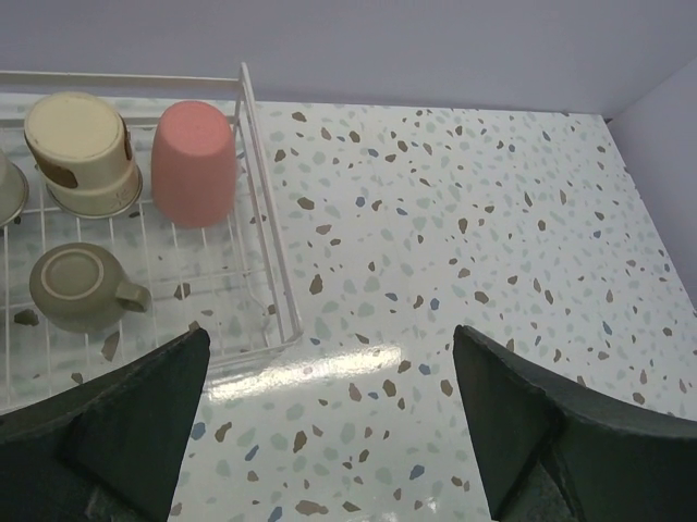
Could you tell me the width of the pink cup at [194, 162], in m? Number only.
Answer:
0.066
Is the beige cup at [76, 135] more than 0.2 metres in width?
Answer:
No
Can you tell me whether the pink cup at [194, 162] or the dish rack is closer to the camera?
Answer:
pink cup
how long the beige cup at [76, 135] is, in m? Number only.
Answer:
0.104
